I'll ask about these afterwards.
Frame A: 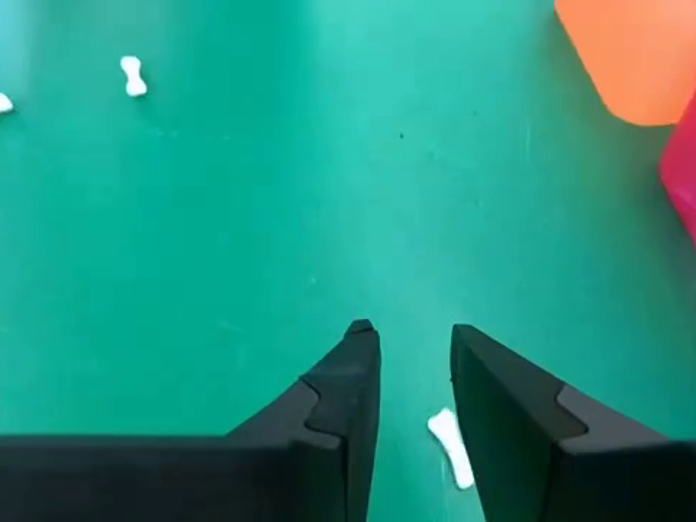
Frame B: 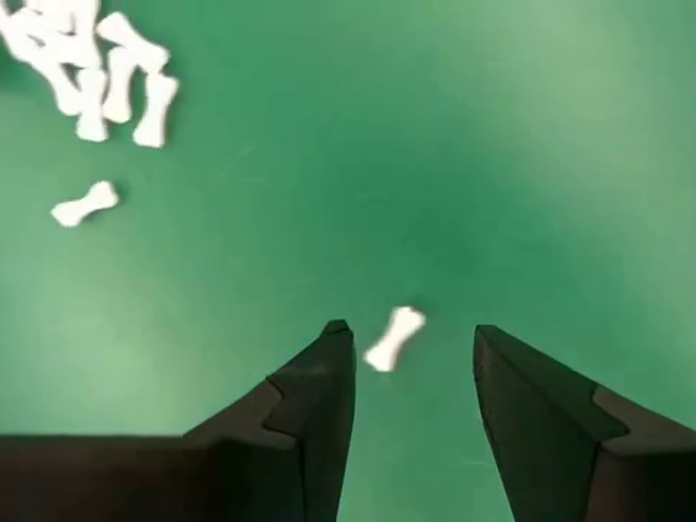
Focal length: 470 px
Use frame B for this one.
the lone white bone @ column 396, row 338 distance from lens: 0.181 m.
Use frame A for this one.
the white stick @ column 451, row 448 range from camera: 0.166 m.
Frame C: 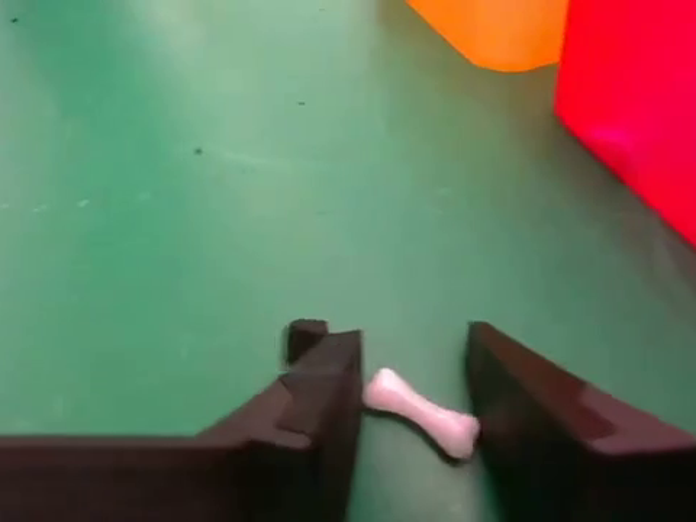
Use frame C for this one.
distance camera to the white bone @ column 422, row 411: 0.093 m.
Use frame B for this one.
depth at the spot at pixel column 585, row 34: 0.151 m.
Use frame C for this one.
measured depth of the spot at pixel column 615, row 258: 0.116 m.
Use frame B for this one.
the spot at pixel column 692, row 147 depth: 0.147 m.
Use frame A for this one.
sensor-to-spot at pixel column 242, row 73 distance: 0.256 m.
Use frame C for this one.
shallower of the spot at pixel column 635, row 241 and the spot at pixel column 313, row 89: The spot at pixel column 635, row 241.
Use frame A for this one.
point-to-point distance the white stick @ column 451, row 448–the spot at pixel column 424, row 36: 0.218 m.
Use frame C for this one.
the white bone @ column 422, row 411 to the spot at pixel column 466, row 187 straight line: 0.067 m.
